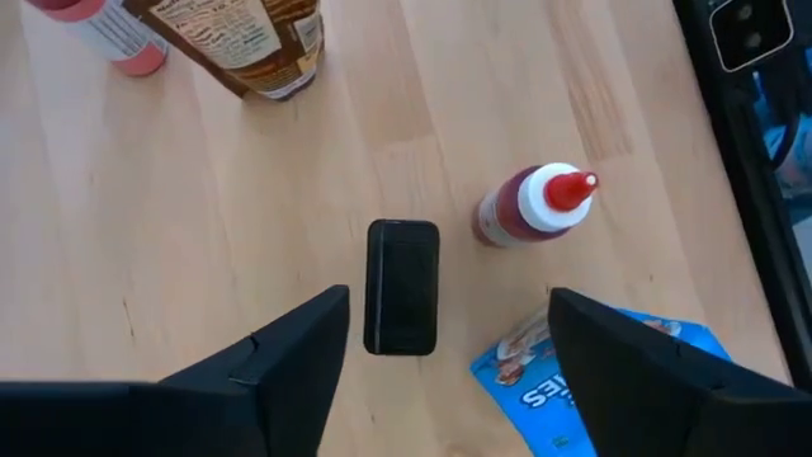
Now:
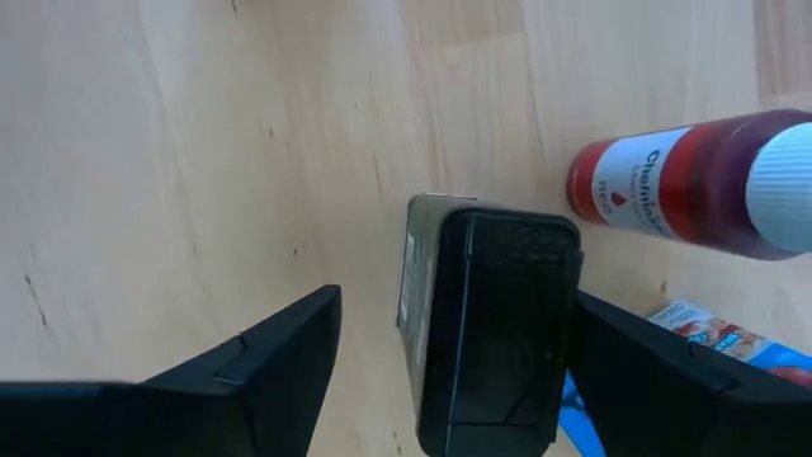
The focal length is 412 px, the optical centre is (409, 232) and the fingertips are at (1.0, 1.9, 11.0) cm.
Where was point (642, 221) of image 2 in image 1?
[498, 232]
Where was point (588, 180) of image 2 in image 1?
[477, 218]
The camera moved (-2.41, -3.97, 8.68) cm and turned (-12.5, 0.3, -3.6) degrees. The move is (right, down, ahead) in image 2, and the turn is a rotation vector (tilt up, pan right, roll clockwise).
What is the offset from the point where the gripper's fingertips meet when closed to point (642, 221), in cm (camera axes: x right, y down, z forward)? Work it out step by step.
Same point in image 1: (498, 232)
Lens distortion: small
With the camera's turn undone = (498, 232) rotated by (12.5, -0.3, 3.6) degrees = (500, 147)
Disparity in x = 500 - 642 = -142 px
Pixels from centre = 500 - 409 = 91 px
Depth = (focal length * move right - pixels from centre * move ahead) / disparity = (412 * (-2.41) - 91 * 8.68) / (-142) = (-992.92 - 789.88) / (-142) = -1782.8 / (-142) = 12.6 cm
Right of the camera = (x - centre x) * depth / focal length = (642 - 409) * 12.6 / 412 = 7.1 cm
Down from the camera = (y - centre y) * depth / focal length = (221 - 232) * 12.6 / 412 = -0.3 cm
Offset = (right, down, depth) - fingertips = (7.1, -0.3, 12.6) - (1.0, 1.9, 11.0) = (6.1, -2.2, 1.6) cm
Would closing now pinch that exact spot? no
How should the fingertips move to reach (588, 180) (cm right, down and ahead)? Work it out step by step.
Same point in image 1: (477, 218)
Lens distortion: small
With the camera's turn undone = (477, 218) rotated by (12.5, -0.3, 3.6) degrees = (480, 130)
Disparity in x = 480 - 588 = -108 px
Pixels from centre = 480 - 409 = 71 px
Depth = (focal length * move right - pixels from centre * move ahead) / disparity = (412 * (-2.41) - 71 * 8.68) / (-108) = (-992.92 - 616.28) / (-108) = -1609.2 / (-108) = 14.9 cm
Right of the camera = (x - centre x) * depth / focal length = (588 - 409) * 14.9 / 412 = 6.5 cm
Down from the camera = (y - centre y) * depth / focal length = (180 - 232) * 14.9 / 412 = -1.9 cm
Offset = (right, down, depth) - fingertips = (6.5, -1.9, 14.9) - (1.0, 1.9, 11.0) = (5.5, -3.8, 3.9) cm
Would closing now pinch that exact spot? no
